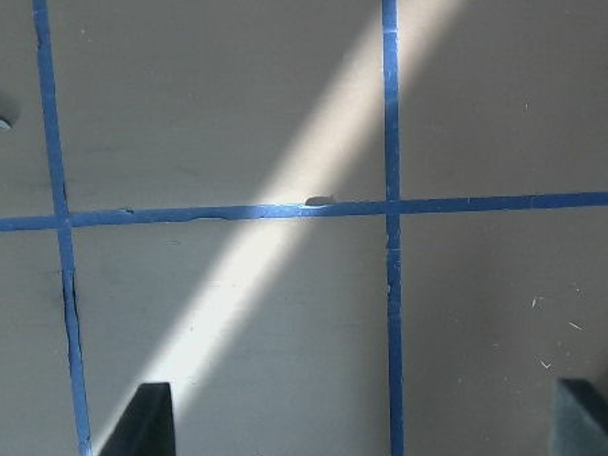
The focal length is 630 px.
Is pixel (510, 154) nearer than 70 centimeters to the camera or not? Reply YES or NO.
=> YES
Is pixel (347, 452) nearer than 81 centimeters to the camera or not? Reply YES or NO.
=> YES
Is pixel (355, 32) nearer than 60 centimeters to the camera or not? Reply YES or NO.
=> YES
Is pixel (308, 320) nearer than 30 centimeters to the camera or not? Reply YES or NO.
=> NO
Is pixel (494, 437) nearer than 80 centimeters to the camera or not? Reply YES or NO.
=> YES
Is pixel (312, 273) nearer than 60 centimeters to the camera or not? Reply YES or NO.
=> YES
